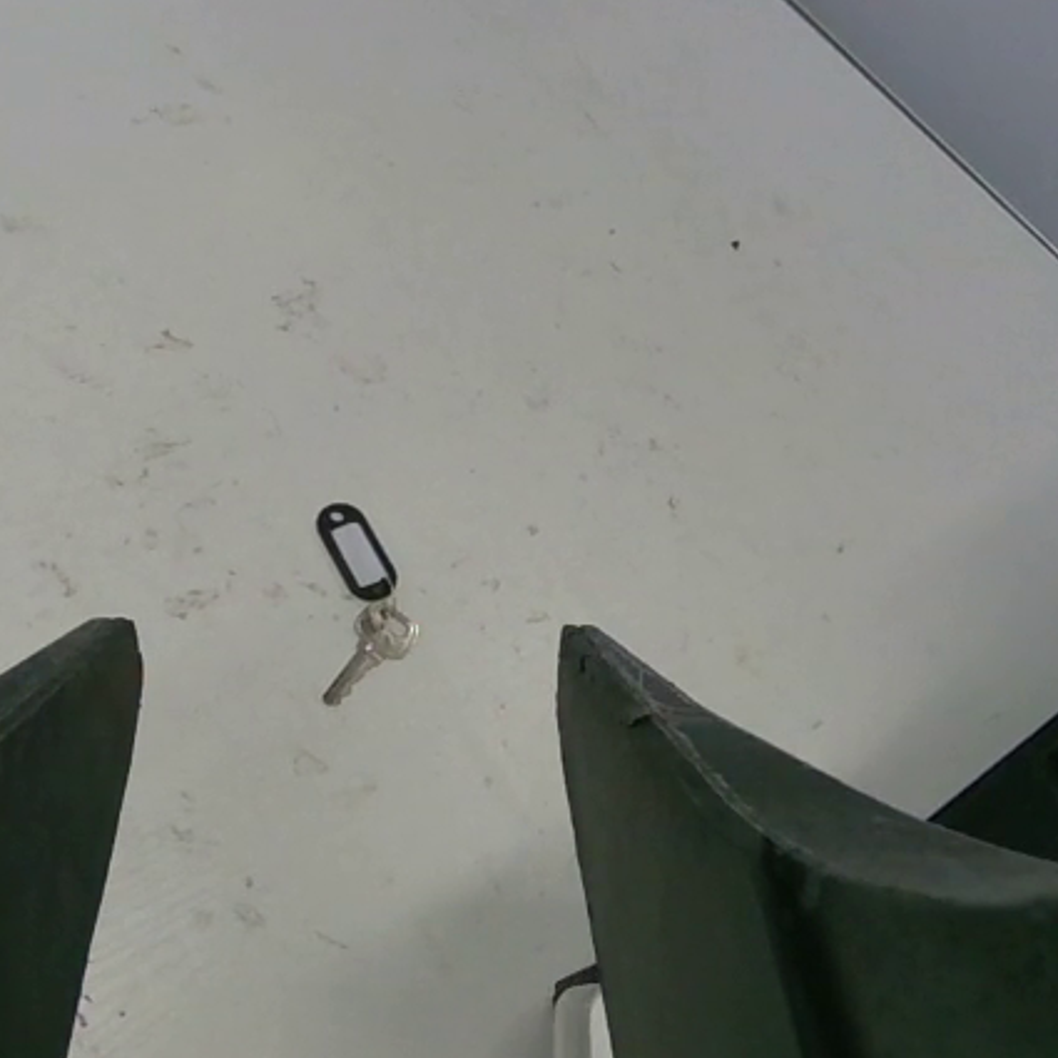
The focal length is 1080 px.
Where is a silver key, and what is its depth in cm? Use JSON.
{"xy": [384, 631], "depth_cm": 44.2}
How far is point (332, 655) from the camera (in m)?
0.43
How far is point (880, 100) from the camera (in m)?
0.76
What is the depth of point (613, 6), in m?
0.74
